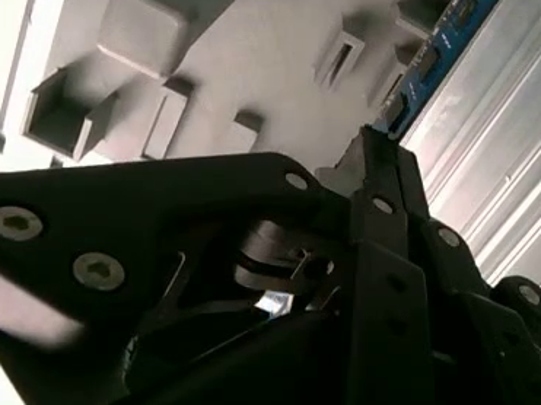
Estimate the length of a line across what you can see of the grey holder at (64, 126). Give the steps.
Actual size ≈ 4.7 cm
Edges: (30, 96), (105, 133)
Apparent size = √((105 - 30)² + (133 - 96)²) = 84 px
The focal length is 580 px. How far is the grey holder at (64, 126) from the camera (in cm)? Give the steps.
Depth = focal length × actual size / apparent size = 580 × 4.7 / 84 = 32.5 cm
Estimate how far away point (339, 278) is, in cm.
10.1
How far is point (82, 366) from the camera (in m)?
0.073
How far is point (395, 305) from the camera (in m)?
0.092
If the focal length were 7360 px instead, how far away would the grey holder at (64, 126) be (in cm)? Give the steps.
Depth = focal length × actual size / apparent size = 7360 × 4.7 / 84 = 411.8 cm
